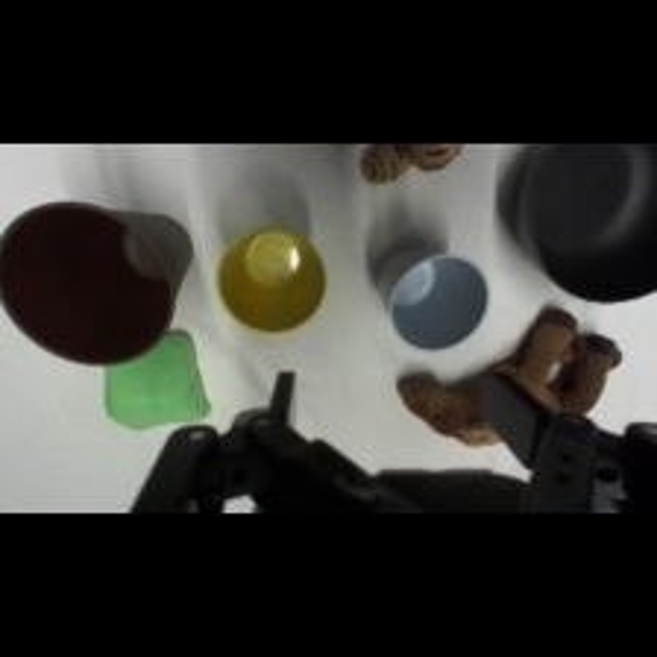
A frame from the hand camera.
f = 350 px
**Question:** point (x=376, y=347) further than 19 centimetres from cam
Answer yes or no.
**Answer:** Yes.

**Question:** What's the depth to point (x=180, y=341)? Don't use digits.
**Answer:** Thirty-three centimetres.

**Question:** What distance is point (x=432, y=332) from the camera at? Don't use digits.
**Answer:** Thirty-one centimetres.

